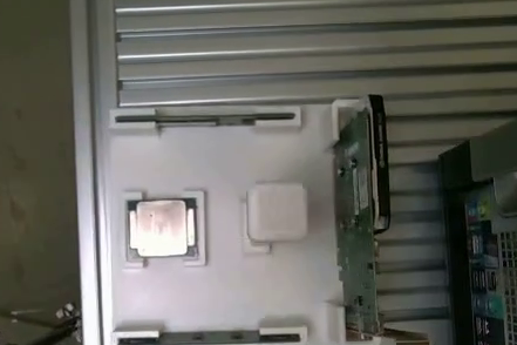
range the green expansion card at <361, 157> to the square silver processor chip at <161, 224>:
15.1 centimeters
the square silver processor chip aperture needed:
5.0 centimeters
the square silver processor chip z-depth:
34.8 centimeters
